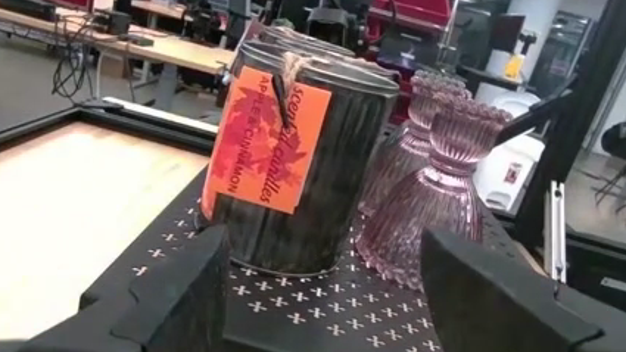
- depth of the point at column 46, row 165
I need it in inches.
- 22.3 in
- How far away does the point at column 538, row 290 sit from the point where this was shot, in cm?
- 7.4 cm
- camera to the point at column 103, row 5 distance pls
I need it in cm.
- 212.3 cm
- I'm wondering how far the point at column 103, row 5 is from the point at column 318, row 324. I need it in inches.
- 91.5 in
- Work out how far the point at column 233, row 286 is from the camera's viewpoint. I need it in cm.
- 19.1 cm
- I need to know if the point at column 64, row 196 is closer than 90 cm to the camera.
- Yes
